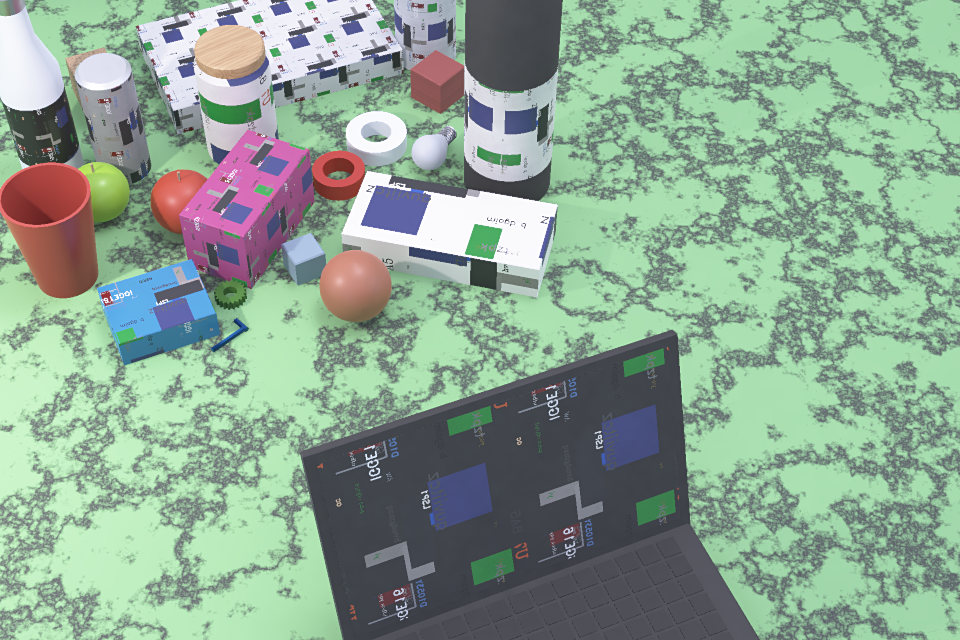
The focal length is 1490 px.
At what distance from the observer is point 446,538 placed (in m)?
1.146

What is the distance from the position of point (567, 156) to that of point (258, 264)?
0.347 meters

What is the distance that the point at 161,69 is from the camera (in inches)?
61.62

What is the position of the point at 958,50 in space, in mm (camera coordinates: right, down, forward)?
(533, -300, 1658)

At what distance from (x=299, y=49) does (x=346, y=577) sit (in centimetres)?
67.6

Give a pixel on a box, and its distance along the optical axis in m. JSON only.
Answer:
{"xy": [294, 42], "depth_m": 1.597}

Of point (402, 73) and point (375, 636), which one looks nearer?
point (375, 636)

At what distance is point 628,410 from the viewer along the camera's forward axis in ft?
3.802

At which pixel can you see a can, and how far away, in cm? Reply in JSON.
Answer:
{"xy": [113, 114], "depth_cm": 142.4}

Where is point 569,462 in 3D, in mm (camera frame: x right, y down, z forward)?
(70, 111, 1159)

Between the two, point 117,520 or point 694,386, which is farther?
point 694,386

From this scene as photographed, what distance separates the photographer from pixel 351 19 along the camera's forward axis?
1624mm

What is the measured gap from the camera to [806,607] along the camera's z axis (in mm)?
1201

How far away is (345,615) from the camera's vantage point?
1143 mm

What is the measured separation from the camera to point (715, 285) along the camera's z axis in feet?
4.676

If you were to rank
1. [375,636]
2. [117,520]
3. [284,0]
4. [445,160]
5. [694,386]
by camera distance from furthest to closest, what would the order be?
[284,0], [445,160], [694,386], [117,520], [375,636]

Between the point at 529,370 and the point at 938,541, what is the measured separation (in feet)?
1.254

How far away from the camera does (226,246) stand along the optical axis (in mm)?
1379

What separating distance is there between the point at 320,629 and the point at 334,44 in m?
0.682
